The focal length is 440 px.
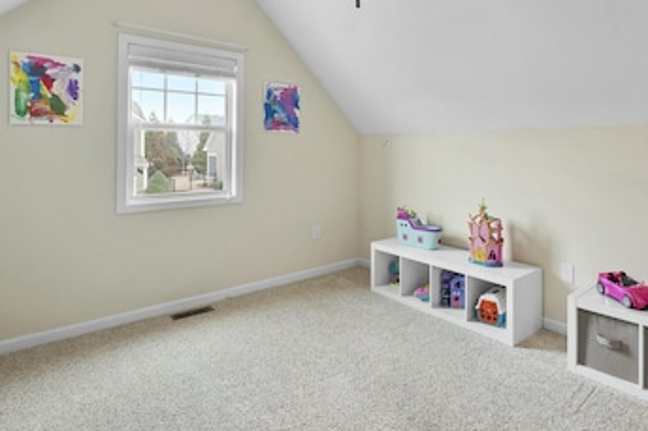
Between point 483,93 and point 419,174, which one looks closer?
point 483,93

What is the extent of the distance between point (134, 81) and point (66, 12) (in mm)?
550

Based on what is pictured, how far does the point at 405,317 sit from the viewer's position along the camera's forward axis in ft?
10.5

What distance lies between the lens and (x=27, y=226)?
10.3ft

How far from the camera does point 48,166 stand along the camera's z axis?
3120 mm

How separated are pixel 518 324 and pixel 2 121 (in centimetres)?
329

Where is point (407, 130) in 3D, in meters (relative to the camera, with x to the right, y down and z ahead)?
(0.77, -0.77, 3.76)

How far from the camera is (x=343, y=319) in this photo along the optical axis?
325 centimetres

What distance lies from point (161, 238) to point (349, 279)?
1567 mm

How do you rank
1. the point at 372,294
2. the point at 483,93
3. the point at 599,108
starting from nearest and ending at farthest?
the point at 599,108 → the point at 483,93 → the point at 372,294

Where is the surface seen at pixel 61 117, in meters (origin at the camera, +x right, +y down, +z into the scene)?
(-1.56, -0.65, 3.09)

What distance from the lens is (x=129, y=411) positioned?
2419 mm

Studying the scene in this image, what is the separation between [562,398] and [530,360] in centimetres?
38

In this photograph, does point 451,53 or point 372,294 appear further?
point 372,294

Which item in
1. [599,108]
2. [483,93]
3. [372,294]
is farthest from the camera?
[372,294]

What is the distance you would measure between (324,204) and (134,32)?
2.04m

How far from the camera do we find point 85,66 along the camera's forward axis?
310cm

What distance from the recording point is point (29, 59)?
2.95 meters

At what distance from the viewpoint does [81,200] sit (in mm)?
3248

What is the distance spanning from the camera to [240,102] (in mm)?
3654

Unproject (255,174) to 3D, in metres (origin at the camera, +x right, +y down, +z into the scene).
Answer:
(-0.51, -0.38, 3.85)

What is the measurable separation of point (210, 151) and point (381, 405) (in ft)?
7.76

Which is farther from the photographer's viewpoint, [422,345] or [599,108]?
[422,345]
